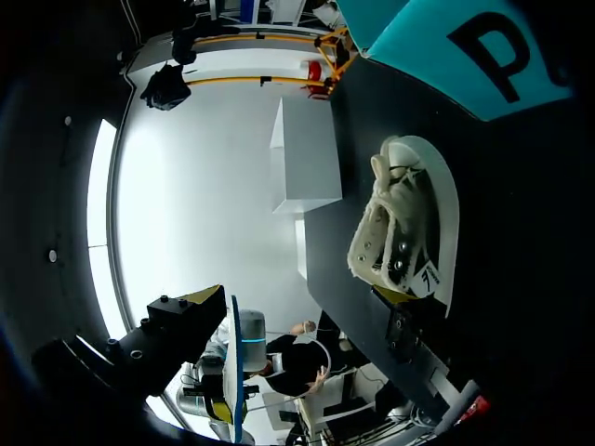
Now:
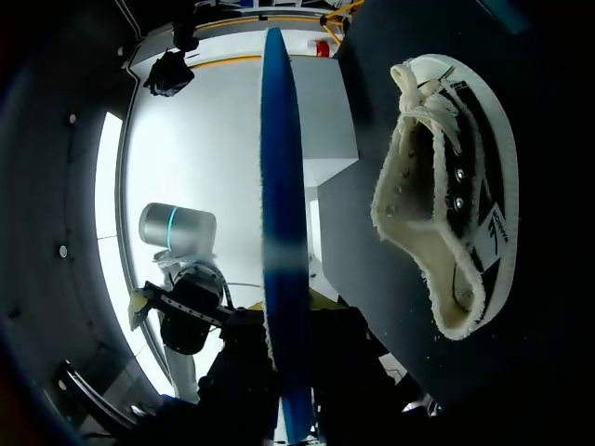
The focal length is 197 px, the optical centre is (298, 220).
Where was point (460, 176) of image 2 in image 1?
[403, 247]
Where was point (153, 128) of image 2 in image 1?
[147, 141]
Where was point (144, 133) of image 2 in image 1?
[137, 144]
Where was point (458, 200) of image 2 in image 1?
[399, 262]
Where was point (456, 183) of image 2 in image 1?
[398, 253]
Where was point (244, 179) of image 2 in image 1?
[232, 199]
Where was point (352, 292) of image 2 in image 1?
[333, 309]
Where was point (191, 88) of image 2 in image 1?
[187, 104]
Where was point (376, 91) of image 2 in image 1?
[361, 145]
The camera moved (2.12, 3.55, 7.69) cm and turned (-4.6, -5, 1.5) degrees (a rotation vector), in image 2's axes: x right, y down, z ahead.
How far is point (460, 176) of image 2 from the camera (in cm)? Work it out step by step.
Same point in image 1: (403, 247)
Lens distortion: too large to triangulate
Depth by eye ≈ 8.1 cm
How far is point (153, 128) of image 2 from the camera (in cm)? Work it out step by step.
Same point in image 1: (147, 141)
Lens distortion: too large to triangulate
Depth by eye ≈ 134.8 cm
